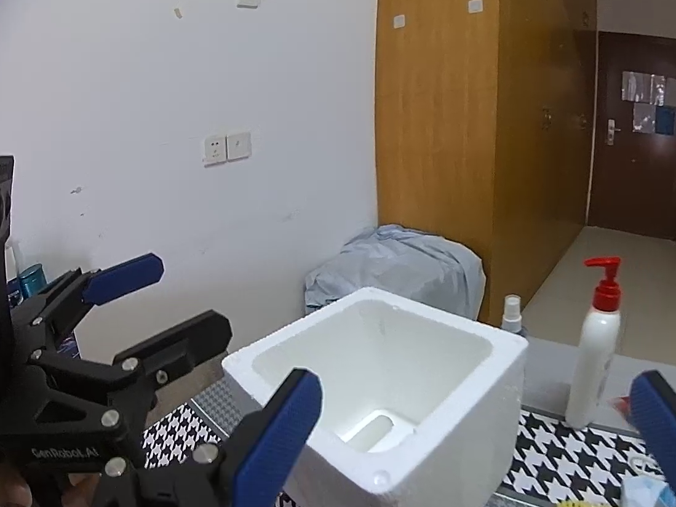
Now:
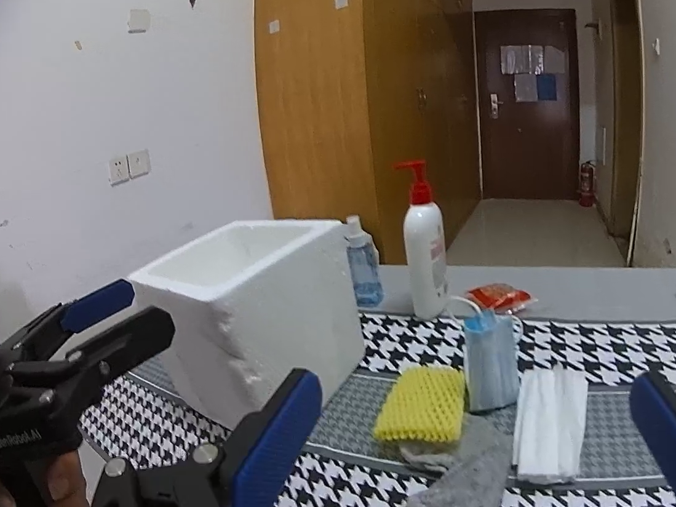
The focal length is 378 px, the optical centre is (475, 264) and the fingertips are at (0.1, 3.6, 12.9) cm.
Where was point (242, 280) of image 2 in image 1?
[419, 458]
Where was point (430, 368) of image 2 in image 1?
[585, 500]
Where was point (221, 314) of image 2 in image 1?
[390, 502]
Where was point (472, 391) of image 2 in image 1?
out of view
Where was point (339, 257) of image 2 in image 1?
[518, 382]
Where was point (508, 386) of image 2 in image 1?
out of view
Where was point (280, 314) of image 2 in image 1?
[450, 470]
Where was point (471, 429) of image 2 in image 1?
out of view
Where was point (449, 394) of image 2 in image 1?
out of view
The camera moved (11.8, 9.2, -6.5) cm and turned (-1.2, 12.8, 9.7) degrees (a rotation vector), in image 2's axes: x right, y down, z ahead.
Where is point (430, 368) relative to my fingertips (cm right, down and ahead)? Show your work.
In image 1: (585, 500)
Lens distortion: too large to triangulate
Estimated depth ≈ 36.9 cm
Right of the camera ≈ -4.5 cm
Down from the camera ≈ 10.4 cm
From the fingertips = (right, down, depth) − fingertips = (-4.5, 10.4, 36.9) − (0.1, 3.6, 12.9) = (-4.6, 6.8, 24.0) cm
Is that point where the fingertips would close? no
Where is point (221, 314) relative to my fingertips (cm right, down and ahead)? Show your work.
In image 1: (390, 502)
Lens distortion: too large to triangulate
Estimated depth ≈ 21.8 cm
Right of the camera ≈ -17.6 cm
Down from the camera ≈ 3.4 cm
From the fingertips = (right, down, depth) − fingertips = (-17.6, 3.4, 21.8) − (0.1, 3.6, 12.9) = (-17.7, -0.2, 8.9) cm
Is that point where the fingertips would close? no
